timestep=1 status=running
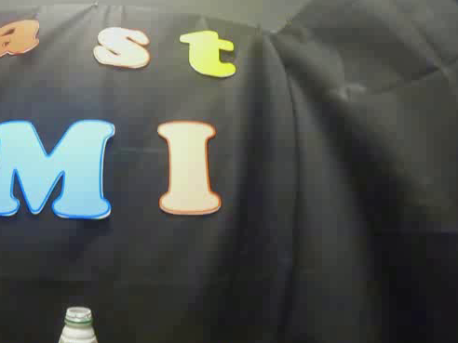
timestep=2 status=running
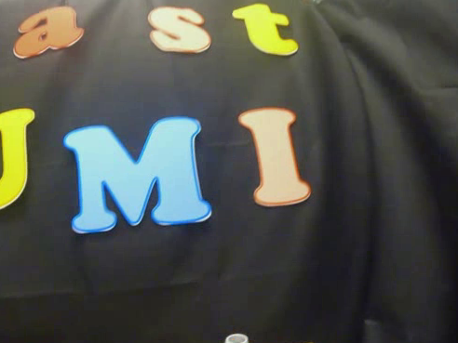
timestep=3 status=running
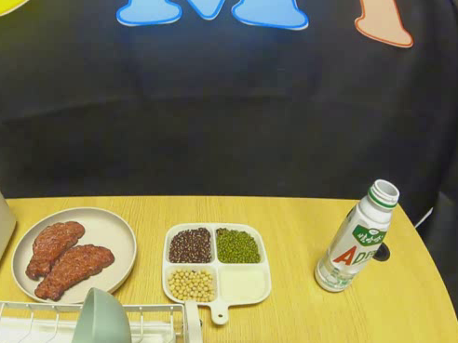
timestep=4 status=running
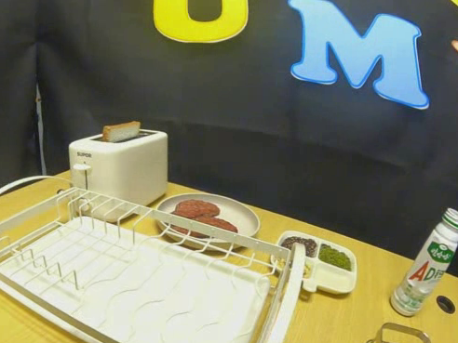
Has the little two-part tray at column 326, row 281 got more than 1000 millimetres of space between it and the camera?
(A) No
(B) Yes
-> A
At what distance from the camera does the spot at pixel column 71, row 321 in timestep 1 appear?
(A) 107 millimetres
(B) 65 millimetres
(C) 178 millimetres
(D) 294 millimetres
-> D
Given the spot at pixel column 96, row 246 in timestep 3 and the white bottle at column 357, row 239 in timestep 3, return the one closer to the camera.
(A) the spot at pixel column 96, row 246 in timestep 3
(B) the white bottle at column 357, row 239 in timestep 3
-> B
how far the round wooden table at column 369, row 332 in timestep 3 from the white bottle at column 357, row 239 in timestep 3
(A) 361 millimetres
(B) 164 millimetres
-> B
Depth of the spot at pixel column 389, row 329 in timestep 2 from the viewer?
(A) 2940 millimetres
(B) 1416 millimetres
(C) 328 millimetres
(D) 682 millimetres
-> D
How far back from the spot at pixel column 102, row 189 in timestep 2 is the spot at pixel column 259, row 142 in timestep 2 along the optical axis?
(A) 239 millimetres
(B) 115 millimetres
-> B
